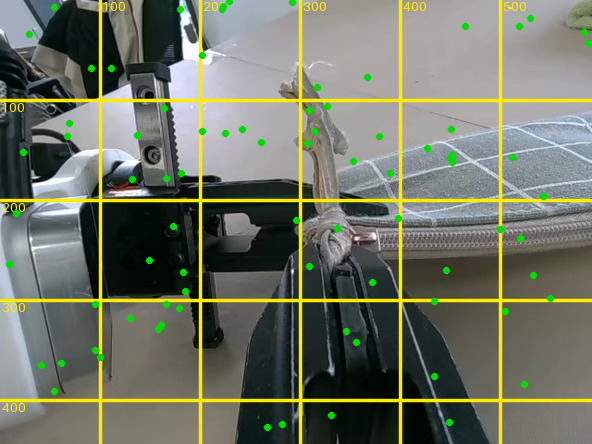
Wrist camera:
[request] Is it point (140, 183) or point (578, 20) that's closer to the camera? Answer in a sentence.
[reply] Point (140, 183) is closest.
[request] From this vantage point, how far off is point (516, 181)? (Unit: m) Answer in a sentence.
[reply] I'd say 0.148 metres.
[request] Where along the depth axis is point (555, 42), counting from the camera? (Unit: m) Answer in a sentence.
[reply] Point (555, 42) sits about 0.300 metres away.
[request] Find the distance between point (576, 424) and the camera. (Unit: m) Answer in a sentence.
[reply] The camera is 0.114 metres from point (576, 424).
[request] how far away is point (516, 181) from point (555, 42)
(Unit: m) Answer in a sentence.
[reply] The distance is about 0.239 metres.
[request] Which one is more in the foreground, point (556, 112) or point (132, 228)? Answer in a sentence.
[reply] The closer one is point (132, 228).
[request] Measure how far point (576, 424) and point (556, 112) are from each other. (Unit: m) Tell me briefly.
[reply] Estimated: 0.190 metres.
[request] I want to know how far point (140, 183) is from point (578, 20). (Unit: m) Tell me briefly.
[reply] Around 0.377 metres.
